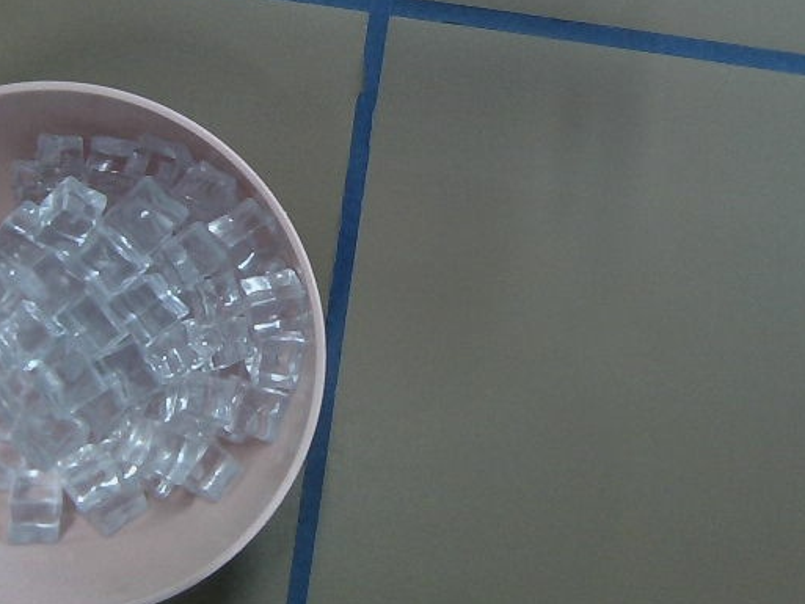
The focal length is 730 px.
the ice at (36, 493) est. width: 0.02 m
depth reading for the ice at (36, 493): 0.31 m
